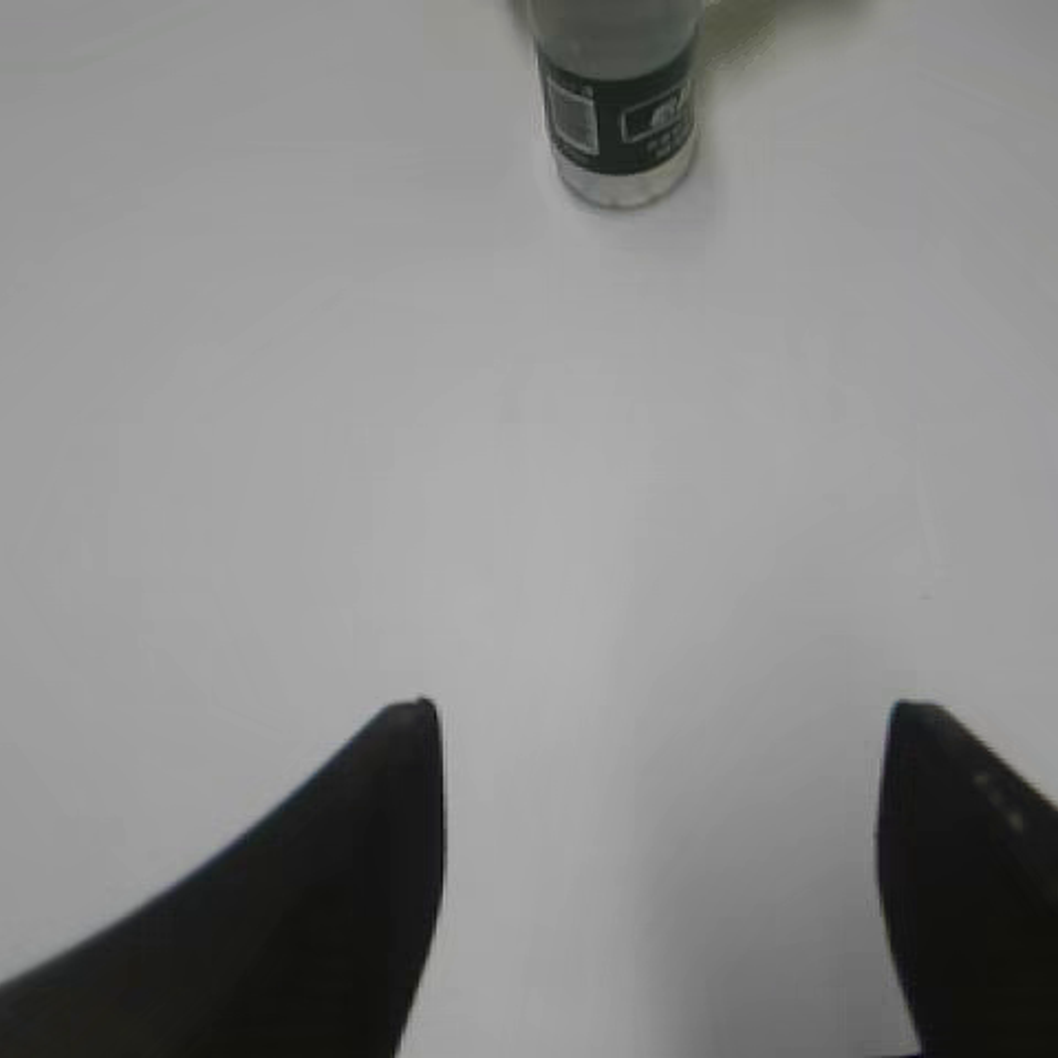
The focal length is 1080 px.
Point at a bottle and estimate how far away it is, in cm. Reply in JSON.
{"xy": [613, 56], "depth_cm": 36.6}
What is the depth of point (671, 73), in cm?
38.3
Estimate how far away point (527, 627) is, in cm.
38.7
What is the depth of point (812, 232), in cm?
43.9
